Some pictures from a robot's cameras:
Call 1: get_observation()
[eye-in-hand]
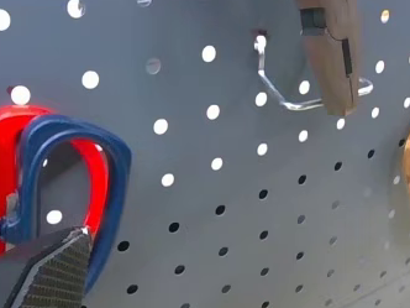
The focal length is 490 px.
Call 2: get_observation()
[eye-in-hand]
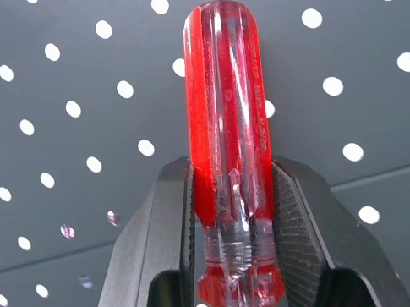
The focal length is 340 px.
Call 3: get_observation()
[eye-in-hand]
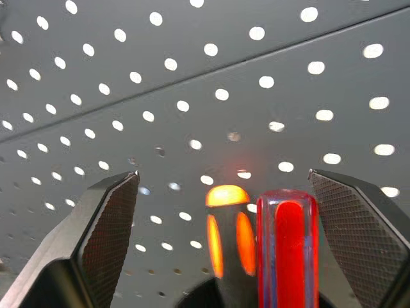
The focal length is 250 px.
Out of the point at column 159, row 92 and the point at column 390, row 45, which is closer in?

the point at column 390, row 45

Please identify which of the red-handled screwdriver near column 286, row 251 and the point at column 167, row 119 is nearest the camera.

the red-handled screwdriver near column 286, row 251

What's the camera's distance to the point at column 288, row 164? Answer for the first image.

22.3 cm

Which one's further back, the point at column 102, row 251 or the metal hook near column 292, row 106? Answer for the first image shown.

the metal hook near column 292, row 106

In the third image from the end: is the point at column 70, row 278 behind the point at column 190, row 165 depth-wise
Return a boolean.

false

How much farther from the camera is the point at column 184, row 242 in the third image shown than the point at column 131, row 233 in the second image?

10.1 cm

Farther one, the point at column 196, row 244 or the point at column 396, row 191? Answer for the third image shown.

the point at column 196, row 244

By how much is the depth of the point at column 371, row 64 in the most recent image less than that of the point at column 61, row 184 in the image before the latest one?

3.3 cm

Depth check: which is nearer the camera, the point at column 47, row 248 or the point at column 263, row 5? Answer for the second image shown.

the point at column 263, row 5

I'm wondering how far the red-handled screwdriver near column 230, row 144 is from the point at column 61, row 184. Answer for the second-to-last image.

8.9 cm

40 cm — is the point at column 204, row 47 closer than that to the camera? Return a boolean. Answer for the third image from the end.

true

